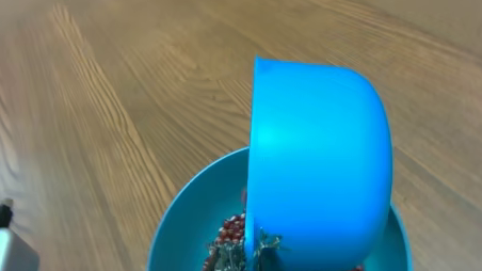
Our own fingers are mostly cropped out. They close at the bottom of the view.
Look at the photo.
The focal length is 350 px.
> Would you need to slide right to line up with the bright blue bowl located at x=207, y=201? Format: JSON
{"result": false}
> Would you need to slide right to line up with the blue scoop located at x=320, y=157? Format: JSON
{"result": true}
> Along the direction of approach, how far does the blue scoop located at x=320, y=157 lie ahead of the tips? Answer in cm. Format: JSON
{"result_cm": 1.4}
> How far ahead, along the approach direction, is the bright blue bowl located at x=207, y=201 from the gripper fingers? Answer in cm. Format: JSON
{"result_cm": 15.8}
